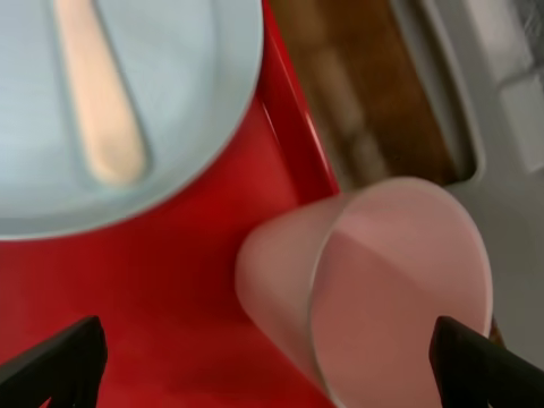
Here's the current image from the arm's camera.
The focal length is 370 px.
Would moving right or moving left take the gripper away from the pink cup at pixel [363, 265]?
[1] left
[2] right
[1] left
if the gripper shifts left, is it moving away from the white spoon at pixel [108, 126]?
[1] Yes
[2] No
[2] No
To reach the pink cup at pixel [363, 265] in this image, which way should the white spoon at pixel [108, 126] go vertically?
[1] down
[2] up
[1] down
Is advancing the gripper 10 cm too little to take its fingertips up to the white spoon at pixel [108, 126]?
[1] No
[2] Yes
[1] No
Would a 3.5 cm advance along the gripper axis leave the fingertips short of the level of the pink cup at pixel [363, 265]?
[1] No
[2] Yes
[2] Yes
